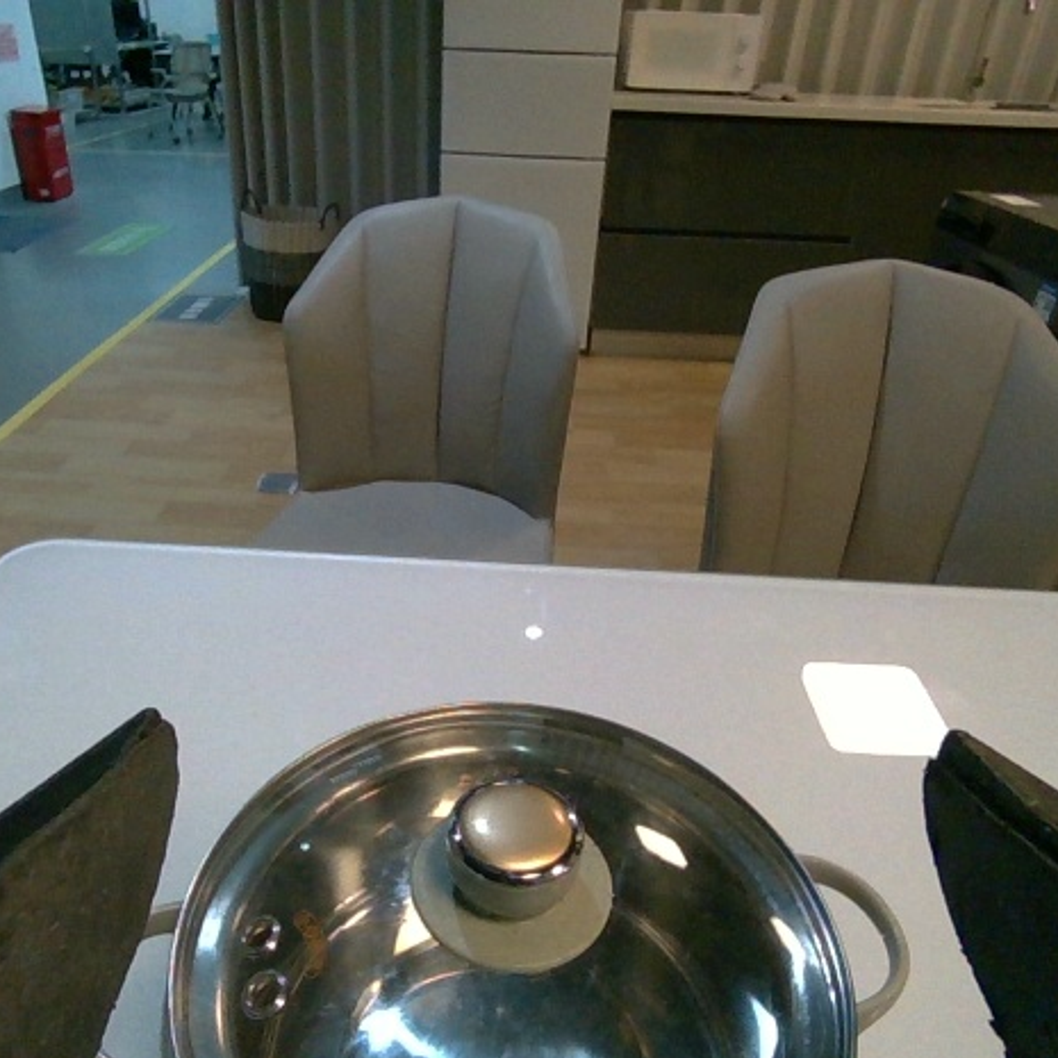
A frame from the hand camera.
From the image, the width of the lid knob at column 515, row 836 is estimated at 4.2 centimeters.
